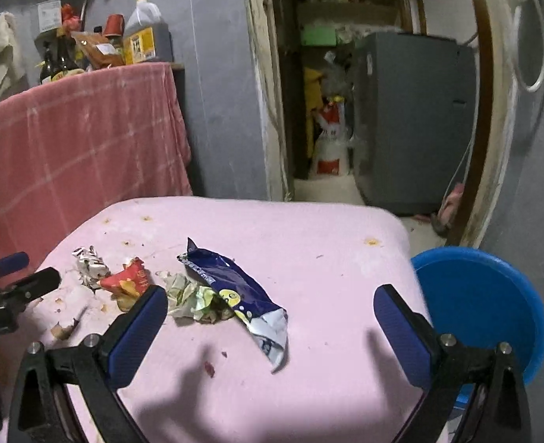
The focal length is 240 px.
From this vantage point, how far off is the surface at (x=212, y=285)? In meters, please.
0.155 meters

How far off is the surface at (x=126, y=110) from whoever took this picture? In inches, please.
15.0 inches

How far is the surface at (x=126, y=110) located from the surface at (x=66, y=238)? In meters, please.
0.273 meters

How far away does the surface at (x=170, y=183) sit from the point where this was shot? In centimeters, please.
55.8 centimeters

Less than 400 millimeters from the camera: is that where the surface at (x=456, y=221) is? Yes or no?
no

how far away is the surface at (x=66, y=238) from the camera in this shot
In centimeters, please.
27.0 centimeters

